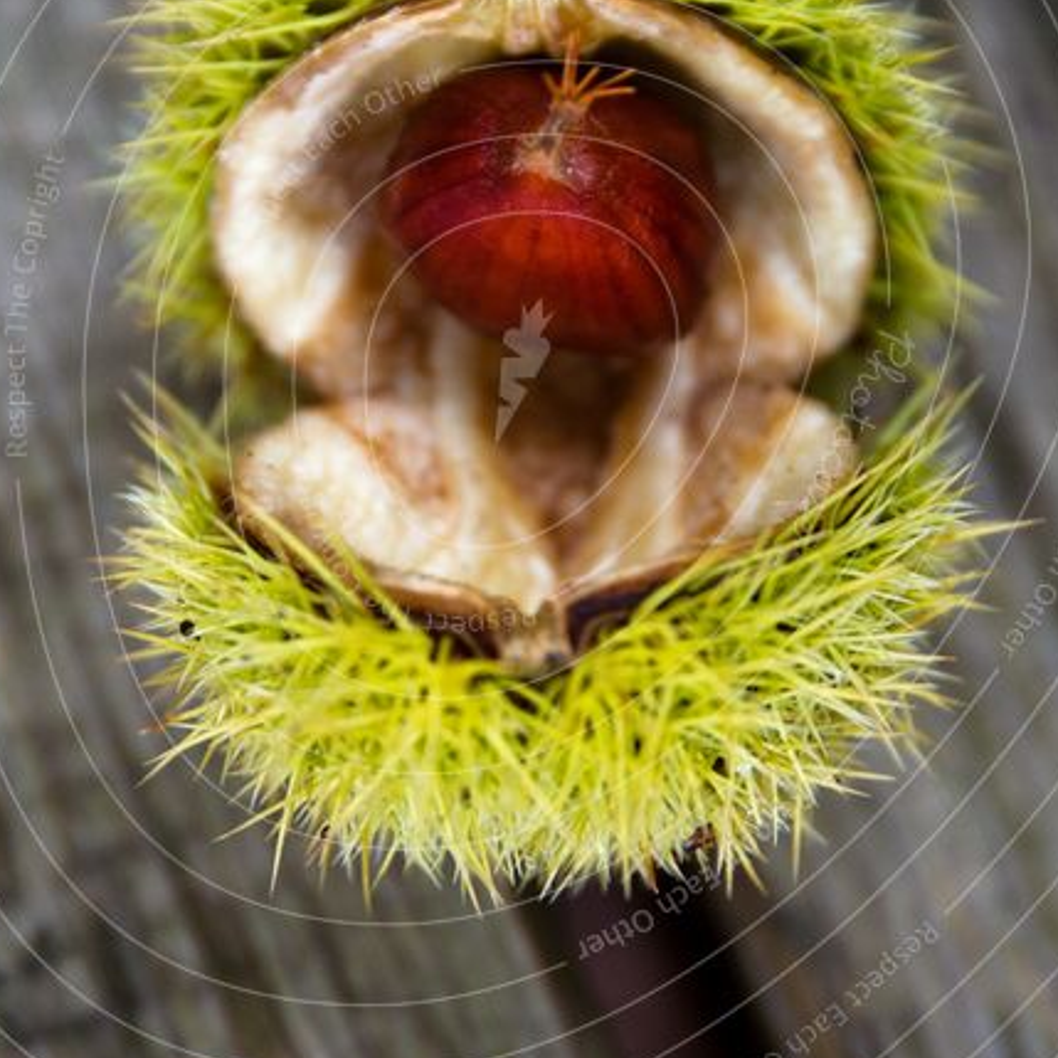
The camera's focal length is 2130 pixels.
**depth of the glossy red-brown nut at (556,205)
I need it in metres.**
The depth is 0.150m.

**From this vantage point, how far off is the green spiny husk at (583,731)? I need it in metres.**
Close to 0.145m.

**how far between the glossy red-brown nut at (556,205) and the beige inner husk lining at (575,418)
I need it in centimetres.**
Looks like 3.0cm.

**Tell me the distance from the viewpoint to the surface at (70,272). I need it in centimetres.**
The surface at (70,272) sits about 19.0cm away.

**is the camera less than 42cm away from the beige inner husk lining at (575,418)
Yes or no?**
yes

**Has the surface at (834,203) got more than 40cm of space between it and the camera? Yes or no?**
no

